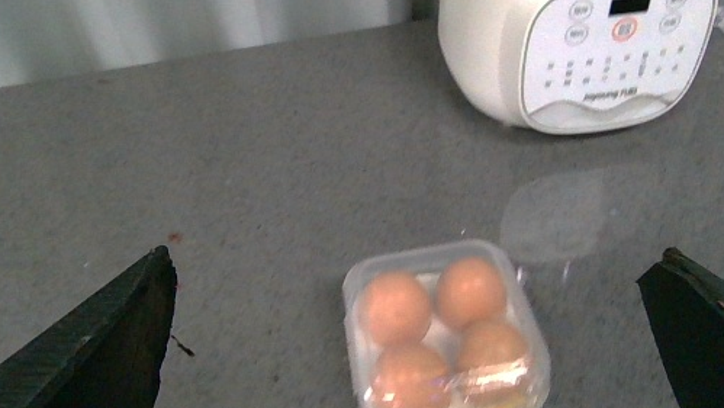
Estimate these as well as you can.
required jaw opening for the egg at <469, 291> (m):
0.04
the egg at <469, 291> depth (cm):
32
